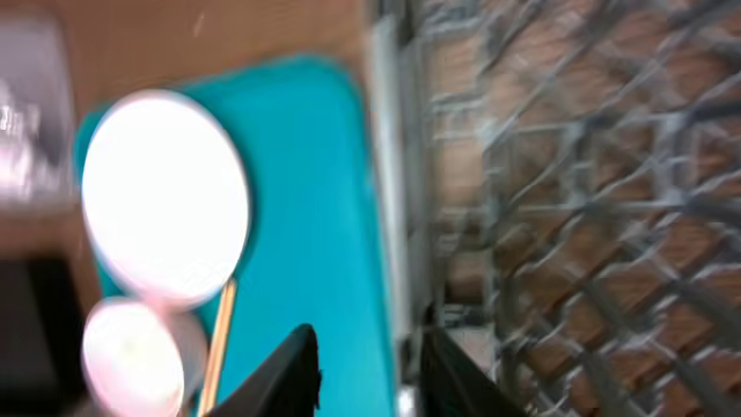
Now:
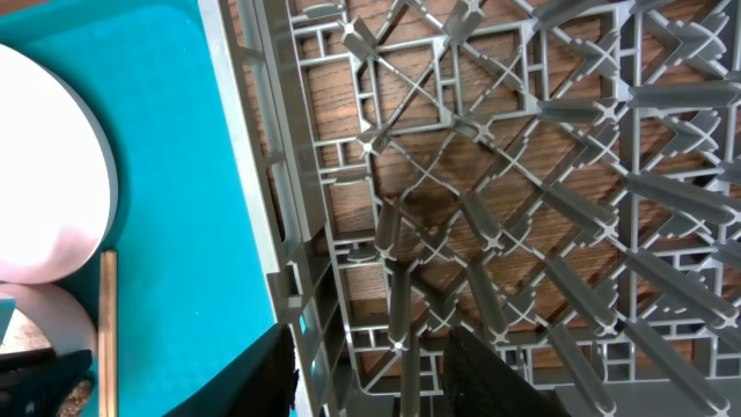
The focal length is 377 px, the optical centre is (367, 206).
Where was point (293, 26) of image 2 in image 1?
[432, 106]
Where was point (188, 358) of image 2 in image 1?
hidden
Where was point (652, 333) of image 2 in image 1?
out of view
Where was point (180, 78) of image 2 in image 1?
[320, 141]
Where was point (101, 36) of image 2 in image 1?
[261, 102]
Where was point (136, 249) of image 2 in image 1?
[256, 285]
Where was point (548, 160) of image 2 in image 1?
[683, 253]
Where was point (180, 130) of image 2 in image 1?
[313, 185]
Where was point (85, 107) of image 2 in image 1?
[240, 160]
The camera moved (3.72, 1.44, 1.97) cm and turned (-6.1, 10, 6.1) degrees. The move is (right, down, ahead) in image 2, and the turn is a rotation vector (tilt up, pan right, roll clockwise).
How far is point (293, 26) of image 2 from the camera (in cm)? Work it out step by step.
Match in image 1: (432, 106)
Lens distortion: small
Corrected for the turn = (432, 106) rotated by (6.1, -10, -6.1) degrees = (353, 60)
Parallax in x = 353 − 293 = 60 px
Pixels from centre = 353 − 367 = -14 px
Depth = (focal length × move right − pixels from centre × move ahead) / parallax = (377 × 3.72 − (-14) × 1.97) / 60 = (1402.44 − (-27.58)) / 60 = 1430.02 / 60 = 23.8 cm
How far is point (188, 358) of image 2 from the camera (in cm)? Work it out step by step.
Match in image 1: hidden, so can't triangulate
Estimated depth ≈ 33.1 cm
